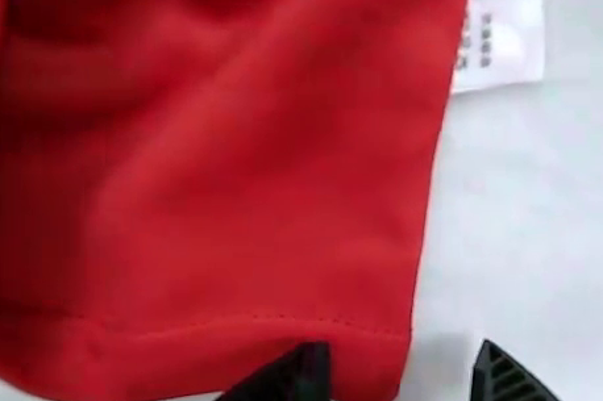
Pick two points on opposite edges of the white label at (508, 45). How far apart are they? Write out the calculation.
True span: about 1.5 cm
Edges: (460, 45), (545, 45)
Apparent span = 545 - 460 = 85 px
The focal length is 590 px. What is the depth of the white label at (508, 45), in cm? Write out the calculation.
Distance = focal length * true span / apparent span = 590 * 1.5 / 85 = 10.4 cm
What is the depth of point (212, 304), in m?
0.124
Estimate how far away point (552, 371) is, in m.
0.132
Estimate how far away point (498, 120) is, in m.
0.112
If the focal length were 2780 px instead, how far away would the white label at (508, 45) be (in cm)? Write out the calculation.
Distance = focal length * true span / apparent span = 2780 * 1.5 / 85 = 49.1 cm
